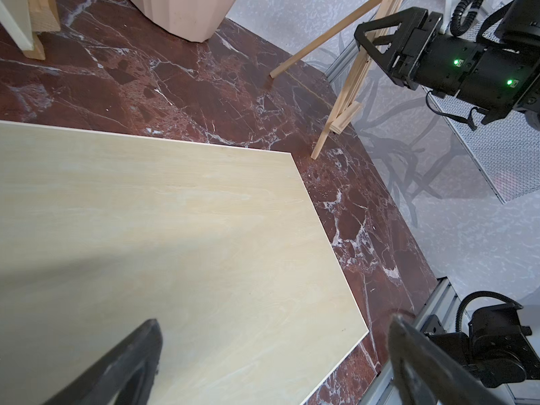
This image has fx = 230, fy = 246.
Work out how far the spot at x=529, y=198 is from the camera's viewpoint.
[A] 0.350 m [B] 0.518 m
B

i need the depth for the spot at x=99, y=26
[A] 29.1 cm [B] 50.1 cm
A

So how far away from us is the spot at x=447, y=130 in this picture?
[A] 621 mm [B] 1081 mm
A

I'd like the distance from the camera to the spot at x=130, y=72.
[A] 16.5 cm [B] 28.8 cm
B

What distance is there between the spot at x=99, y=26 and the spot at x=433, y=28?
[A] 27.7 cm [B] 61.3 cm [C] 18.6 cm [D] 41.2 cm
D

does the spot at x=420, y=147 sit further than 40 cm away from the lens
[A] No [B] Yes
B

